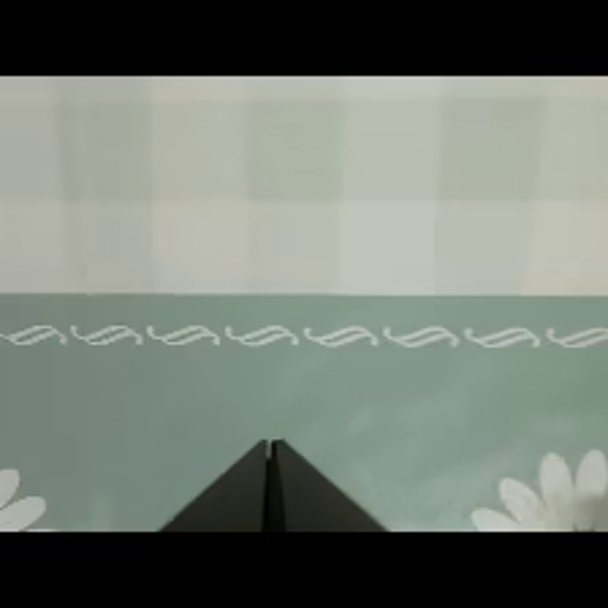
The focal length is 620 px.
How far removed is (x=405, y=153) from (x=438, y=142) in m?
0.01

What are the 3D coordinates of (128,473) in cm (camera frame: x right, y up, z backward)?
(-6.8, -6.9, -31.4)

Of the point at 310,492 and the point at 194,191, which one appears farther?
the point at 194,191

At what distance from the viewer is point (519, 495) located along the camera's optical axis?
0.30 m

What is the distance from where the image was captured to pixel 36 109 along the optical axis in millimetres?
264

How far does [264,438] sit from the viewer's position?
0.998 feet

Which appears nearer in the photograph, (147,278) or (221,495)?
(221,495)

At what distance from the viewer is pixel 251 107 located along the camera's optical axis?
0.26 meters

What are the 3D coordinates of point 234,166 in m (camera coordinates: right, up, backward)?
(-0.012, 0.073, -0.266)

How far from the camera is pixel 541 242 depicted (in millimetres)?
268

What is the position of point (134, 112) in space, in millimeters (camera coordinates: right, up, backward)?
(-55, 95, -262)

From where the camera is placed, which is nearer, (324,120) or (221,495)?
(221,495)

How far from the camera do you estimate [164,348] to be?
0.962 ft

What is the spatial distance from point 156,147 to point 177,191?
2.0cm

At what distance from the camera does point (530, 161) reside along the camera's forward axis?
10.19 inches

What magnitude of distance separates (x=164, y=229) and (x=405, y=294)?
11.1cm

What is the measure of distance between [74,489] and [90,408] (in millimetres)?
47

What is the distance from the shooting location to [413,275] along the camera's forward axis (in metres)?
0.27

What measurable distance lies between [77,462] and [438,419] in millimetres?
180

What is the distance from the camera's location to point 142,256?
0.919ft

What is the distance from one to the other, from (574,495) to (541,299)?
0.334ft
